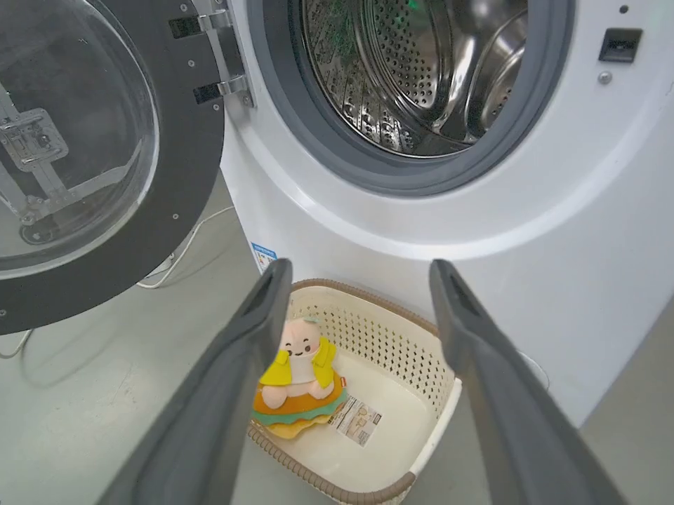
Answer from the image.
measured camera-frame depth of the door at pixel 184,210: 49.9 centimeters
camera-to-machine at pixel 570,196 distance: 29.3 centimeters
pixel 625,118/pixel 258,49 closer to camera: pixel 625,118
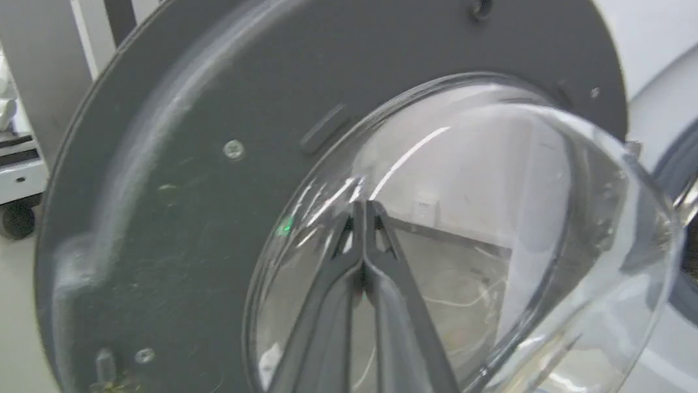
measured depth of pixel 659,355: 37.2 centimeters
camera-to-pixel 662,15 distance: 26.7 centimeters
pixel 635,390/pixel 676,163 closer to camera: pixel 676,163
